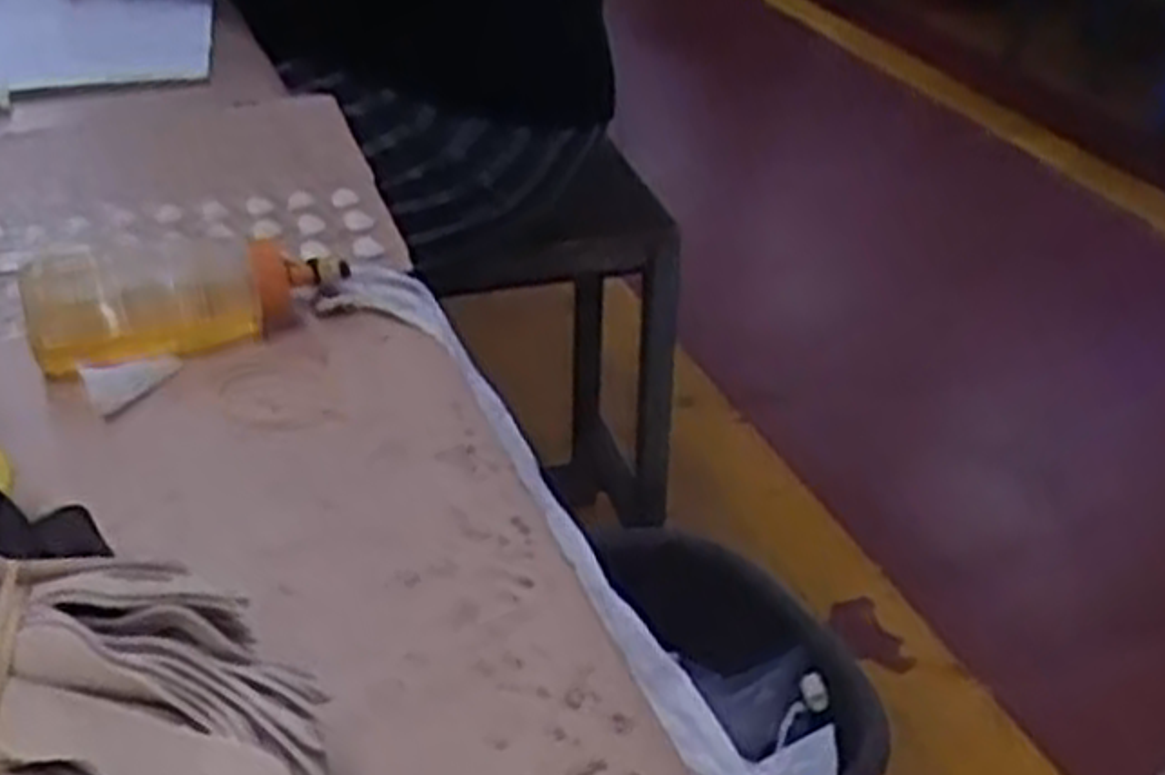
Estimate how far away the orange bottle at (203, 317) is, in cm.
62.8
